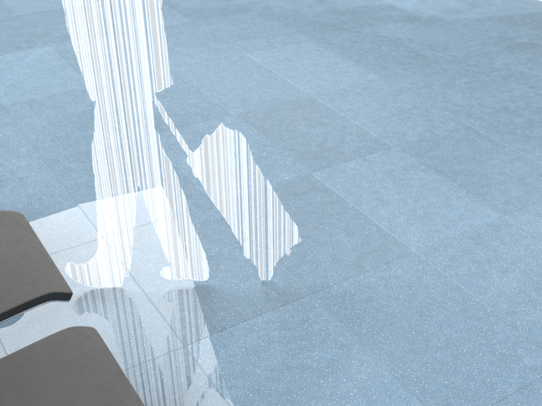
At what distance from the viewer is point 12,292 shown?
2.05 meters

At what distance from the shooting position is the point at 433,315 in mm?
2554

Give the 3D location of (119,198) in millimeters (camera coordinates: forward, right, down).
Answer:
(2522, -504, -13)

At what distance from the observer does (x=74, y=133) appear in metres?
3.77

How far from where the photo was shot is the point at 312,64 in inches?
179

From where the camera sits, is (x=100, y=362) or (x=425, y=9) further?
(x=425, y=9)

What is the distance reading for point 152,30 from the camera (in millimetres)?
2226

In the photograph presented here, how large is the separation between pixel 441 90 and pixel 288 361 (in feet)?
7.75

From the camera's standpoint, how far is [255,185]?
252cm

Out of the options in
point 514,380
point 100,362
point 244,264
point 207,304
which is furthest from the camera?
point 244,264

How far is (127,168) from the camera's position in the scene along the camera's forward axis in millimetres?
2464

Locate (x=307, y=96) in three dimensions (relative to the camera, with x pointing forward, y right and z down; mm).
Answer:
(4148, 202, -592)

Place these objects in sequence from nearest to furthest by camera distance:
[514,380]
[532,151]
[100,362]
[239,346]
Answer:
1. [100,362]
2. [514,380]
3. [239,346]
4. [532,151]

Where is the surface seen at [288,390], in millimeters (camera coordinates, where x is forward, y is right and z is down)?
(2268, 54, 575)

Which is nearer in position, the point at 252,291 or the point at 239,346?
the point at 239,346

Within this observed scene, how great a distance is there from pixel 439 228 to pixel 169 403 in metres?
1.36

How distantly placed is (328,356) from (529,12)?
4.02m

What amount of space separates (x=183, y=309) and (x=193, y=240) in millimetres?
242

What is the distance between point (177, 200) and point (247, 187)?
0.24 metres

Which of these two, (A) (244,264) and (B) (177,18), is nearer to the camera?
(A) (244,264)

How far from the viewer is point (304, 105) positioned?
4044 millimetres

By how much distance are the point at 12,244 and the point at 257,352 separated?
818 mm

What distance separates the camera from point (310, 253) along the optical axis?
288 cm
